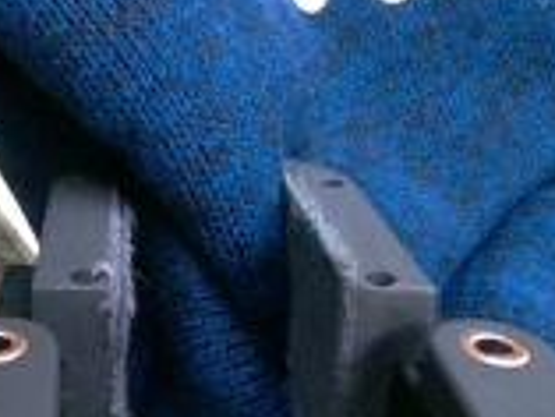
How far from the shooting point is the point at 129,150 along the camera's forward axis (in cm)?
9.0

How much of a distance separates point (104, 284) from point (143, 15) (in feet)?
0.107

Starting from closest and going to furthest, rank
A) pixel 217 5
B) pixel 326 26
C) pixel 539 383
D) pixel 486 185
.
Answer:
pixel 539 383
pixel 217 5
pixel 326 26
pixel 486 185

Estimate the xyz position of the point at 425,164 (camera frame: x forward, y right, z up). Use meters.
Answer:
(0.152, 0.027, 0.008)

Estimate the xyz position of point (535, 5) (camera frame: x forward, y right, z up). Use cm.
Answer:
(17.0, 5.2, 4.2)

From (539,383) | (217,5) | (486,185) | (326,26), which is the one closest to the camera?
(539,383)

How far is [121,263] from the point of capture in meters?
0.087

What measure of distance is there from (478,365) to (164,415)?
0.148ft

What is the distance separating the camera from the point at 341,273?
3.11 inches

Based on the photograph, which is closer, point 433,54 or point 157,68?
point 157,68

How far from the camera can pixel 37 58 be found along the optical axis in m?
0.085

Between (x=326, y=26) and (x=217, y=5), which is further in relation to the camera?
(x=326, y=26)

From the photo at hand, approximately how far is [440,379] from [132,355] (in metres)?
0.042

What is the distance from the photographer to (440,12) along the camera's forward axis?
155 millimetres

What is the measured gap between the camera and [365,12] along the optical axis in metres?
0.142

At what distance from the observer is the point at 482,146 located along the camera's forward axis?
0.162m

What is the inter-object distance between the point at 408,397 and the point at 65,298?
34 millimetres

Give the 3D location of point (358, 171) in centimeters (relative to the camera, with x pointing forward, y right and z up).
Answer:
(13.8, 1.3, 0.7)

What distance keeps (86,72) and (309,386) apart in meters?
0.044

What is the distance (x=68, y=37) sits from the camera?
0.275 feet

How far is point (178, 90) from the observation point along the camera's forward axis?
9.0 centimetres

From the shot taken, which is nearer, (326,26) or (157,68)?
(157,68)
